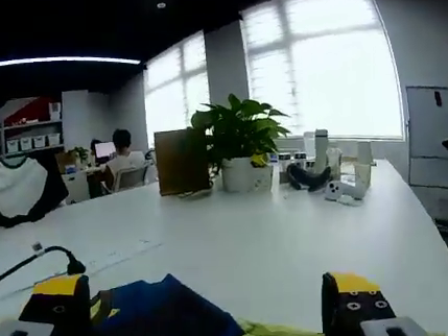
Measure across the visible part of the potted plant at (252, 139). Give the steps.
True span ≈ 30.4 cm
Endpoints: (209, 159), (281, 126)
Apparent span = √((281 − 209)² + (159 − 126)²) = 79 px
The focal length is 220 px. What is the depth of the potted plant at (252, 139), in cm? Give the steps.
Depth = focal length × true span / apparent span = 220 × 30.4 / 79 = 84.7 cm
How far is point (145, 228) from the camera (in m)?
0.539
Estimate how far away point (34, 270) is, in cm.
30.5
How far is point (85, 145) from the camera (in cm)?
440.4
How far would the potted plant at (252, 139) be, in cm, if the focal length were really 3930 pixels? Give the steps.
Depth = focal length × true span / apparent span = 3930 × 30.4 / 79 = 1512.3 cm
